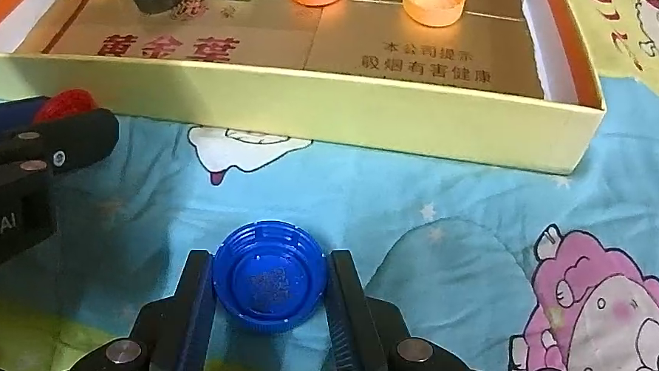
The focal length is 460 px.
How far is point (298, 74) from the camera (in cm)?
14.2
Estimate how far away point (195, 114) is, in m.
0.172
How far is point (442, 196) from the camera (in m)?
0.143
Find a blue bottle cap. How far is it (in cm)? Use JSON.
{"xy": [269, 284], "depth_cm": 12.1}
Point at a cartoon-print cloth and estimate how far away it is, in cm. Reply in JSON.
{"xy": [467, 230], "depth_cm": 13.4}
